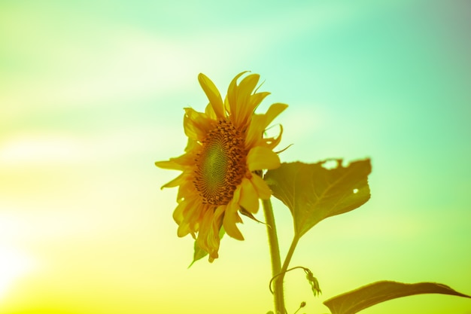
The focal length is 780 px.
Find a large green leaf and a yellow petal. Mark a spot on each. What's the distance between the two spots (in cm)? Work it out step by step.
Large green leaf: pixel (319, 190), depth ≈ 66.5 cm
Yellow petal: pixel (244, 101), depth ≈ 70.9 cm
Difference in the image plane ≈ 10.1 cm
Depth difference = 70.9 - 66.5 = 4.4 cm
Total distance = sqrt(difference in the image plane^2 + depth difference^2) = sqrt(10.1^2 + 4.4^2) = 11.0 cm
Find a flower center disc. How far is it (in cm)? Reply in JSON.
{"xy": [220, 164], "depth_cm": 72.4}
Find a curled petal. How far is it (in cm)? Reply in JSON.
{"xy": [212, 95], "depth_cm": 74.2}
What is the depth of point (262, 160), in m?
0.654
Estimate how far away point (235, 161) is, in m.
0.710
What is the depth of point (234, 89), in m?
0.716
